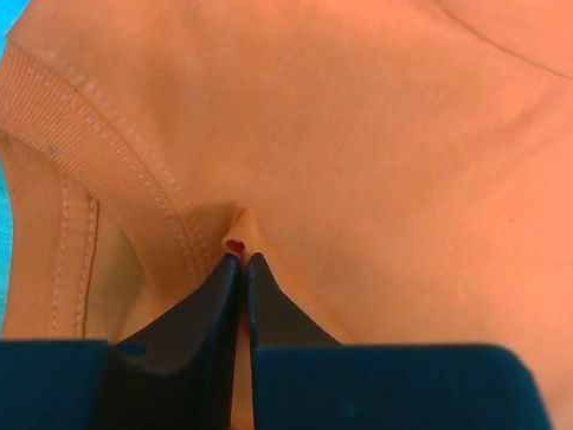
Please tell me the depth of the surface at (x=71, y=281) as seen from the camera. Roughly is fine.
145 millimetres
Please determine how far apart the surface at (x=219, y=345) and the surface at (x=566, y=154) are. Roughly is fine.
168 millimetres
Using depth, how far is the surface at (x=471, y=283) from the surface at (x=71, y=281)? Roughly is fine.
153 millimetres
